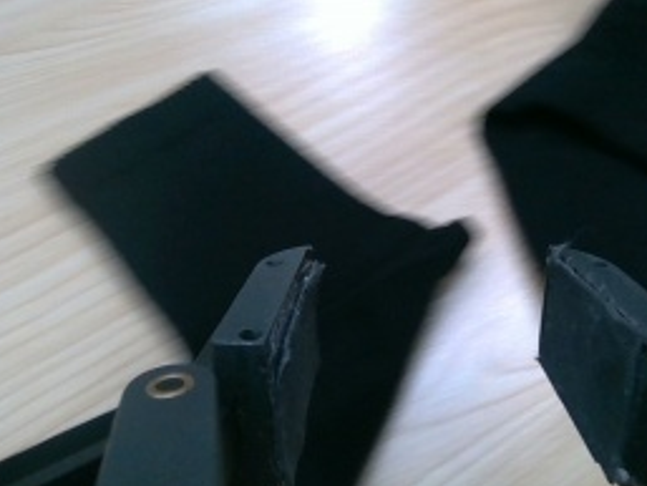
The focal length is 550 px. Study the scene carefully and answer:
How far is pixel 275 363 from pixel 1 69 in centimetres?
23.3

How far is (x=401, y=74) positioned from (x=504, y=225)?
0.08 meters

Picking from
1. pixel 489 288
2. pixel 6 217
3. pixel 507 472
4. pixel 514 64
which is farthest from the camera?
pixel 514 64

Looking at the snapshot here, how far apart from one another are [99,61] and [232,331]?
20.9 cm

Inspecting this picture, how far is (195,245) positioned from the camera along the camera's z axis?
0.604 feet

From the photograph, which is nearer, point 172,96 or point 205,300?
point 205,300

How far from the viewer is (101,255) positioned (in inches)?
7.33

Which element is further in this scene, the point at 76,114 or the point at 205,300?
the point at 76,114

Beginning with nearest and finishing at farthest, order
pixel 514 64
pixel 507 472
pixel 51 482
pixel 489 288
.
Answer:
1. pixel 51 482
2. pixel 507 472
3. pixel 489 288
4. pixel 514 64

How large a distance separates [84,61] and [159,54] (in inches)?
1.26

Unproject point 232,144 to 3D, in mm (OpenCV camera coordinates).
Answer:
(-33, -36, 209)

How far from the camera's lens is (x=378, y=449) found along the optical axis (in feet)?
0.47

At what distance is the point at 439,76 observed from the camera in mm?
224

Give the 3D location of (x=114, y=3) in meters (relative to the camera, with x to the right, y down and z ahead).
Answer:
(-0.097, -0.112, 0.268)

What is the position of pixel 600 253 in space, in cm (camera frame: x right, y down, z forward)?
(9.0, 0.3, 17.0)

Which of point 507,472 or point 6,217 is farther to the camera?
point 6,217

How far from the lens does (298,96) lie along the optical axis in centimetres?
22.3

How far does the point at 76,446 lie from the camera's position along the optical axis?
6.7 cm

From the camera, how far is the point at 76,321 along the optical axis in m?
0.17

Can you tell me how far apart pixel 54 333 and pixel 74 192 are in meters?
0.06

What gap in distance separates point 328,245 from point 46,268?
0.09m

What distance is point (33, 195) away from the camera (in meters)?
0.20

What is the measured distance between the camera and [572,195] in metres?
0.18
